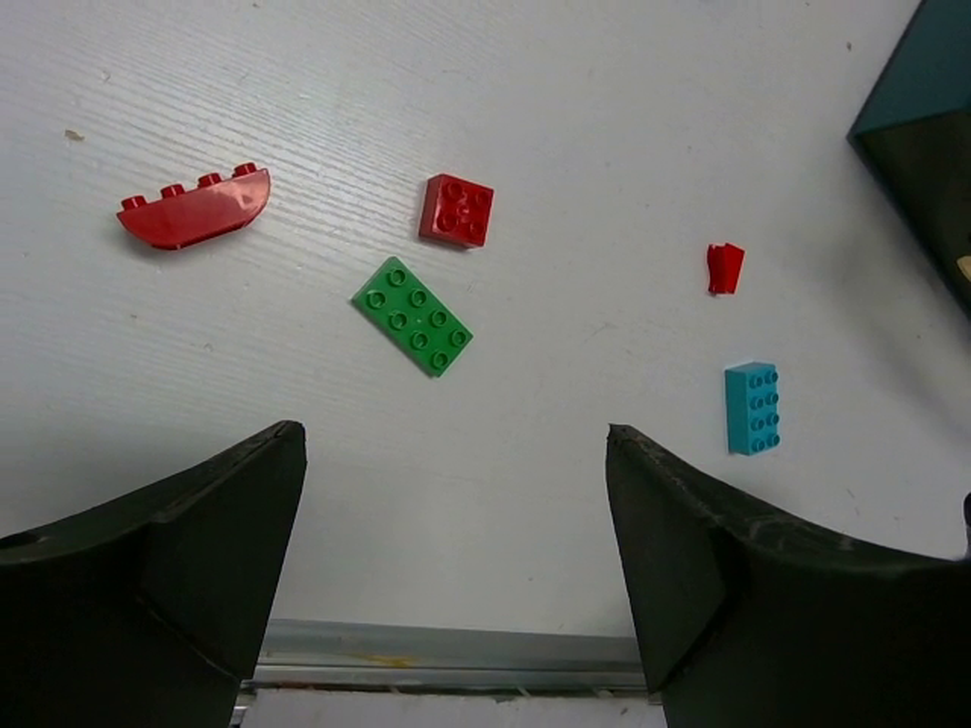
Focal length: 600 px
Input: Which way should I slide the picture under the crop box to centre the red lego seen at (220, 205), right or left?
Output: right
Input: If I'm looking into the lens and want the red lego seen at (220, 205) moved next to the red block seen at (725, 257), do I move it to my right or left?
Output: left
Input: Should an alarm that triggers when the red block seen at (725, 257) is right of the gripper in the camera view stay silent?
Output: no
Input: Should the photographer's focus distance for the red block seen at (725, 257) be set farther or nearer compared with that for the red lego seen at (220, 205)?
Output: farther
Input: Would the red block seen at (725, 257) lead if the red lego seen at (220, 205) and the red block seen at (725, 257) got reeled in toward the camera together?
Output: no
